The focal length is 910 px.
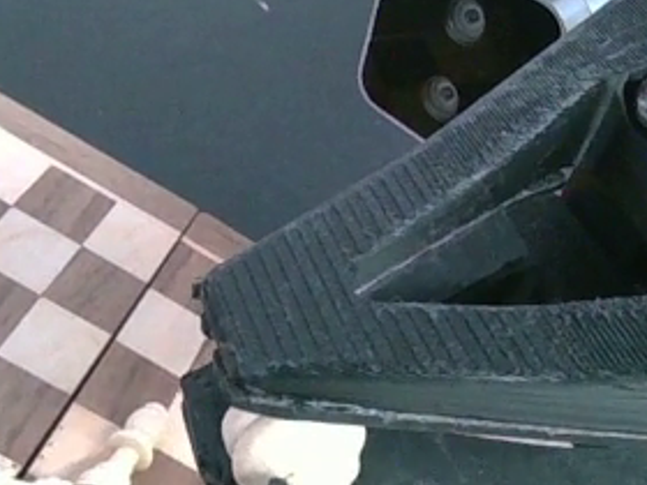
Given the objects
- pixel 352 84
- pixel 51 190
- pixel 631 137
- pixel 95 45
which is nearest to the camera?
pixel 631 137

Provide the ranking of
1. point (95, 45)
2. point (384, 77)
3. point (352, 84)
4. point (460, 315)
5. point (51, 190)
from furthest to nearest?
point (352, 84), point (95, 45), point (51, 190), point (384, 77), point (460, 315)

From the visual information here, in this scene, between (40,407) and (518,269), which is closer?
(518,269)

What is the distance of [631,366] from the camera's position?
89mm

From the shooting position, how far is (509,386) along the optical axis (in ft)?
0.295

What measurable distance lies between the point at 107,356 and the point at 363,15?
1.306 feet

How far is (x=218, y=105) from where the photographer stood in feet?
1.604

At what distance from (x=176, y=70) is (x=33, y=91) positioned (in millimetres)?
90

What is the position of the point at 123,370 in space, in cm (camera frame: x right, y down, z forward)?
(-6.9, 4.4, 31.6)

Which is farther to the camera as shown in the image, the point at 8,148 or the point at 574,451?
the point at 8,148

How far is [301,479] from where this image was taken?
95mm

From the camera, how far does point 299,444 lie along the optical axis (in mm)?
95

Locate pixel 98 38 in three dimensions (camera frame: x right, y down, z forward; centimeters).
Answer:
(-11.8, -10.8, 47.8)

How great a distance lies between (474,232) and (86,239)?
255mm

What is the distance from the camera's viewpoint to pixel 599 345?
91 mm

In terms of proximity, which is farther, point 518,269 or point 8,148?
point 8,148

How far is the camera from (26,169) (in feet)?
1.175

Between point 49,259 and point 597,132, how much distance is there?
253mm

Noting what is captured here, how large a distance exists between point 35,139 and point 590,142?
0.960ft

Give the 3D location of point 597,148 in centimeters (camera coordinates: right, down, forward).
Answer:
(3.8, -1.3, 12.4)

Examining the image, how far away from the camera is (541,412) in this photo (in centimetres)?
9.3

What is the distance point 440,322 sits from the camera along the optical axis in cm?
9.4

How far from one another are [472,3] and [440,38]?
11 mm
